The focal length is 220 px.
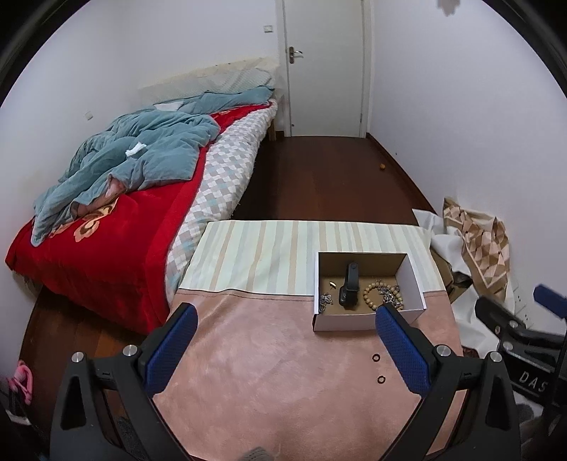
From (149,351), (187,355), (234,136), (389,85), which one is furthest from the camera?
(389,85)

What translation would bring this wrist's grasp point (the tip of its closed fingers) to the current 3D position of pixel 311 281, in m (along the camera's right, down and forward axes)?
(0.050, 0.042, 0.269)

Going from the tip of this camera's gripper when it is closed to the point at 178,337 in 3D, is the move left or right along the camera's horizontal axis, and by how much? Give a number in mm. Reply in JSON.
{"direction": "left", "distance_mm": 49}

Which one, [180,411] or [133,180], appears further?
[133,180]

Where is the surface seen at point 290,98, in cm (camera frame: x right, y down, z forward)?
(5.7, -143.7, 185.9)

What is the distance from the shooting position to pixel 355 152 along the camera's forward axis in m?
1.84

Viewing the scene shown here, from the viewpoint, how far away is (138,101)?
65.04 inches

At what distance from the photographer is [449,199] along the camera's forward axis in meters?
0.82

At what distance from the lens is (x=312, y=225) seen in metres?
0.51

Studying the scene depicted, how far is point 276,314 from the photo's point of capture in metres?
0.36

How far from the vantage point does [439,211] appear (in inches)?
40.58

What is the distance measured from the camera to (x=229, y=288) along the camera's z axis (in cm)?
39.4

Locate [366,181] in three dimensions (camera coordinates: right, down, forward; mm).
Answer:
(592, -433, 1462)

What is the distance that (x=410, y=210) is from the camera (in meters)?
1.22

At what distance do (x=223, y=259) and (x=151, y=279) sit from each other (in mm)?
166

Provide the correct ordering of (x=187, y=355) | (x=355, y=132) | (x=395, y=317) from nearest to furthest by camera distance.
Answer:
(x=395, y=317)
(x=187, y=355)
(x=355, y=132)

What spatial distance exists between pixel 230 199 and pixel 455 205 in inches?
38.68

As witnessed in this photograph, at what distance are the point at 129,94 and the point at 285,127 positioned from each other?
1.94m

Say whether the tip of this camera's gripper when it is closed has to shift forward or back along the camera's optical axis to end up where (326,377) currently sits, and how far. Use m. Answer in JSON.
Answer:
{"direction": "forward", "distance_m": 0.144}

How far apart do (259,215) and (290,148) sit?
1.04 m

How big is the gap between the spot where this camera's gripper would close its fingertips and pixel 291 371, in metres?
0.23

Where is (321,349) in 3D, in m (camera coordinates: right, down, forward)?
(0.057, 0.171, 0.308)

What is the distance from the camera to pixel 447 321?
0.31 meters

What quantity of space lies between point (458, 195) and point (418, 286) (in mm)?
915

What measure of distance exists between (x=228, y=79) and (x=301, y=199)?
145.3 cm

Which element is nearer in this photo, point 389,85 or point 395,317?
point 395,317

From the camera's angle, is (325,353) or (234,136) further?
(234,136)
